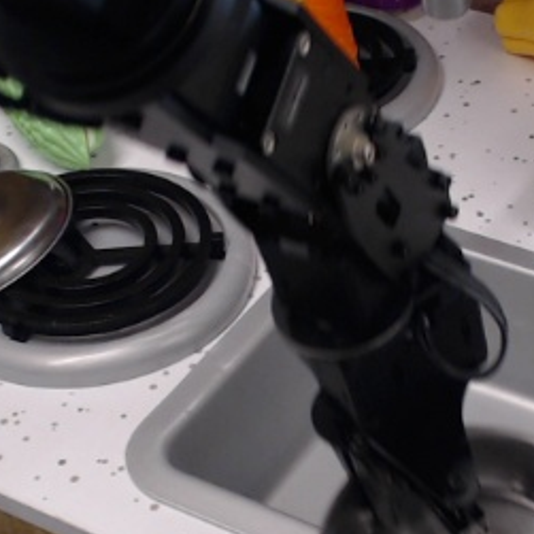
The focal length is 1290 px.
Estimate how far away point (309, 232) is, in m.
0.325
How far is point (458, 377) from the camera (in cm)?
39.1
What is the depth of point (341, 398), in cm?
38.4
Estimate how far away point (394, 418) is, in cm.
38.6
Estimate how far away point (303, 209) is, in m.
0.330
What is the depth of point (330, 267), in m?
0.326
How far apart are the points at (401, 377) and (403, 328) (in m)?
0.021
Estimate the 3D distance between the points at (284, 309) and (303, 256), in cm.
3.1
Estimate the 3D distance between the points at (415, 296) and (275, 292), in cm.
4.0
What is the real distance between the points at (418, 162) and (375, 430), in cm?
8.4
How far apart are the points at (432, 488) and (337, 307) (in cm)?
6.3
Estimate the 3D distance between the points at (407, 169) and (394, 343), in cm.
6.0
